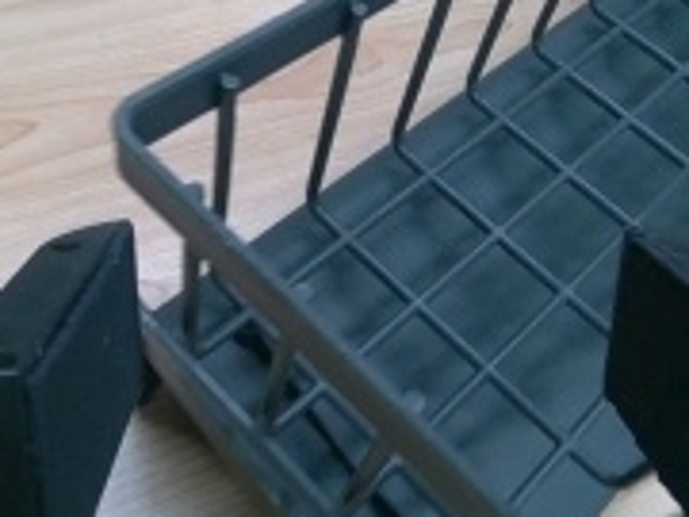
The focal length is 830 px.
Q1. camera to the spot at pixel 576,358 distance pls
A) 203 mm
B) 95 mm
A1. A

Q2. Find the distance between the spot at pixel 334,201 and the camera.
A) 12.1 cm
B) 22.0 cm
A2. B

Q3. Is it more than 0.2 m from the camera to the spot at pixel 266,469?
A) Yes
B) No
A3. B

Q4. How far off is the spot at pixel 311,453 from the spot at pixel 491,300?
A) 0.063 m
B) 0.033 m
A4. A

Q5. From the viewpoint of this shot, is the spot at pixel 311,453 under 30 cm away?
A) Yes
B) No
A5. A

